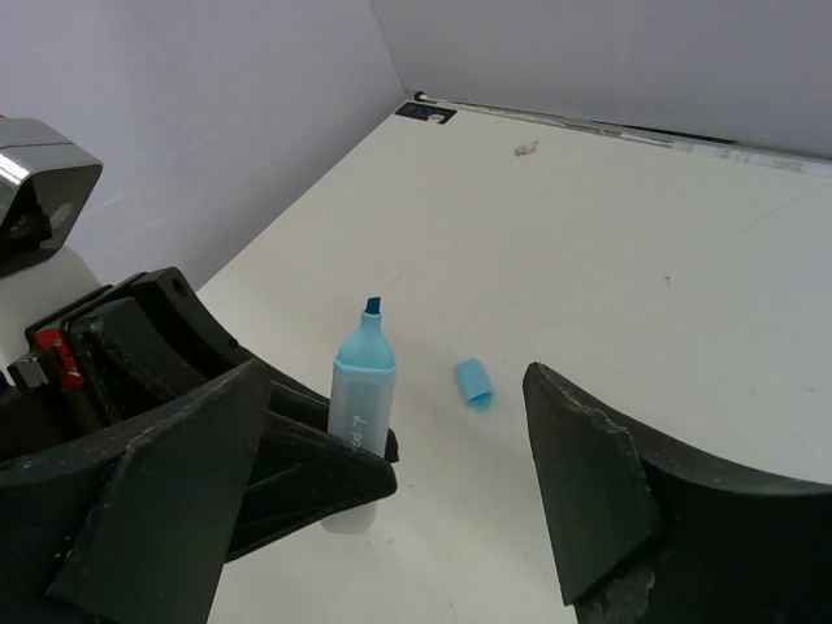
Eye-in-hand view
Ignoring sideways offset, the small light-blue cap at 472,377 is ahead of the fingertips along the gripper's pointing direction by 15.9 cm.
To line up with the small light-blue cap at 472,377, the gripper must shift right.
